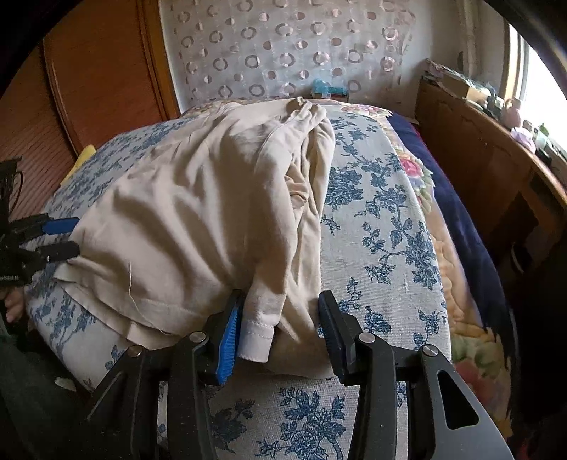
Out of the surface at (113, 300) and the dark blue blanket @ (461, 219), which one is the farther away? Answer: the dark blue blanket @ (461, 219)
How far are the dark blue blanket @ (461, 219) and the surface at (394, 236) from each other? Answer: 54.5 cm
I need to know: is the surface at (361, 282) over 24 cm from the camera? True or false? Answer: false
what depth is the surface at (160, 116) at Answer: 114.4 cm
What's the camera's distance to the surface at (215, 282)? Answer: 11.5 cm
Answer this for the image: the surface at (394, 236) closer to the camera than the surface at (291, 223)? True or false? Answer: false
Report the depth value at the surface at (211, 304). Answer: 11.0 cm
